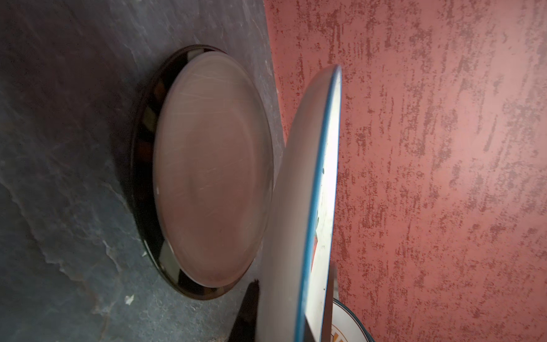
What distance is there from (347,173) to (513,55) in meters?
0.312

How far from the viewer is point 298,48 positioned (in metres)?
0.419

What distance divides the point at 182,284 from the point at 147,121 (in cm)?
10.9

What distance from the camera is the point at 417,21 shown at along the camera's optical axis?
13.72 inches

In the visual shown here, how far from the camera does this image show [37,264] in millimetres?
99

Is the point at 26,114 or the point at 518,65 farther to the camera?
the point at 518,65

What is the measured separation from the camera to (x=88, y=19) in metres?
0.120

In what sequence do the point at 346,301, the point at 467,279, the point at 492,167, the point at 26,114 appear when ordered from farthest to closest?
the point at 346,301
the point at 467,279
the point at 492,167
the point at 26,114

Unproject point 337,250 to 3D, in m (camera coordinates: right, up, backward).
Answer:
(0.190, -0.220, -0.619)

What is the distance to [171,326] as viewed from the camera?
173 mm

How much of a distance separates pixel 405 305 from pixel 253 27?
0.796 meters

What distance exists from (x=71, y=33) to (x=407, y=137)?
1.620ft

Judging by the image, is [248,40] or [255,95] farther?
[248,40]

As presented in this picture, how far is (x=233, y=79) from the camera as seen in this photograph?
216 mm

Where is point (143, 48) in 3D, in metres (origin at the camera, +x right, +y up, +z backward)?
(-0.095, 0.084, -0.152)

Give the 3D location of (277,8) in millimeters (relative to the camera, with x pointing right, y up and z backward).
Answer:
(6, 289, -401)

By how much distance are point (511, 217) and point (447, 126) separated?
0.233 meters

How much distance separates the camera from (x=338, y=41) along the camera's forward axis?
0.394m

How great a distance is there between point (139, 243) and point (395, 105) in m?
0.455

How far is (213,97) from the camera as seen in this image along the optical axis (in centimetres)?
20.0

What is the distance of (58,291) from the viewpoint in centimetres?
10.6

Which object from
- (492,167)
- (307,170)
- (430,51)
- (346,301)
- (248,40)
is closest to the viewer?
(307,170)

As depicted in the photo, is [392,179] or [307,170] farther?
[392,179]
